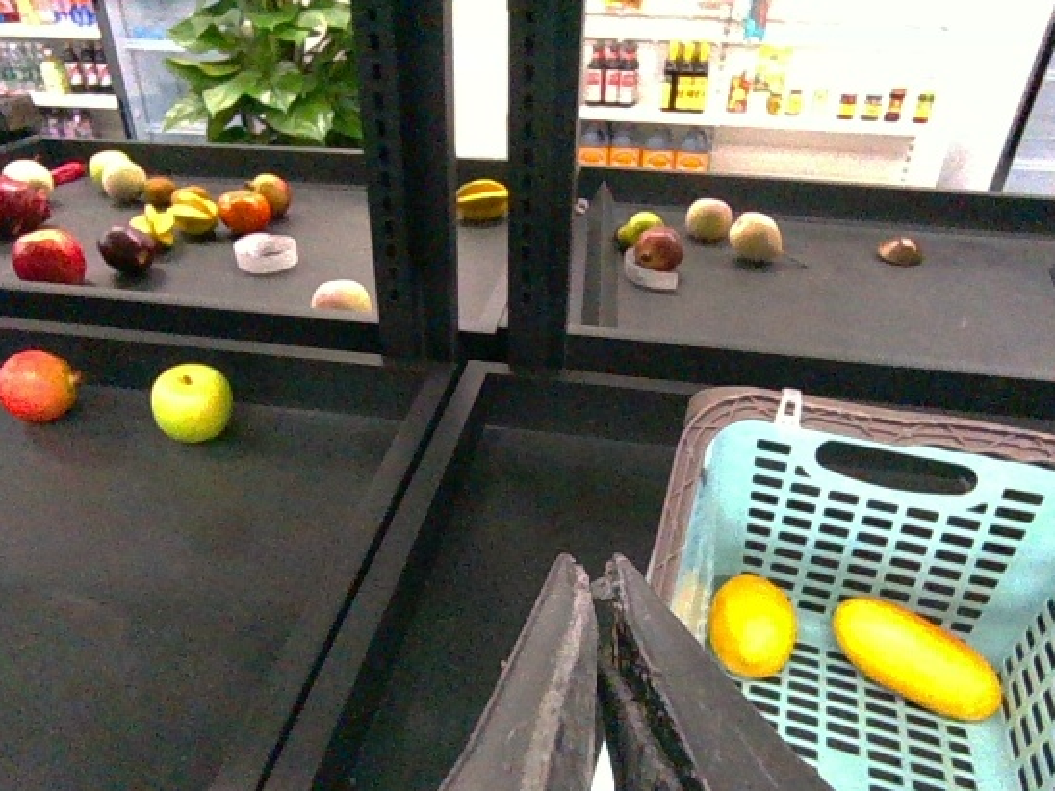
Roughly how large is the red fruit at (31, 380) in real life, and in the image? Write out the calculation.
Real span ≈ 8.7 cm
Edges: (8, 357), (65, 414)
Apparent span = sqrt((65 - 8)^2 + (414 - 357)^2) = 81 px
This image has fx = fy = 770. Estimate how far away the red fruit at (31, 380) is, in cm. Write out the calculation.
Distance from the camera = focal length * real span / apparent span = 770 * 8.7 / 81 = 82.7 cm
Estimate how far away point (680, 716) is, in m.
0.070
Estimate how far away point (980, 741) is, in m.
0.532
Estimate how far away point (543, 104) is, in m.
0.712
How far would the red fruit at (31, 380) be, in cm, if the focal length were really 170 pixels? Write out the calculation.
Distance from the camera = focal length * real span / apparent span = 170 * 8.7 / 81 = 18.3 cm
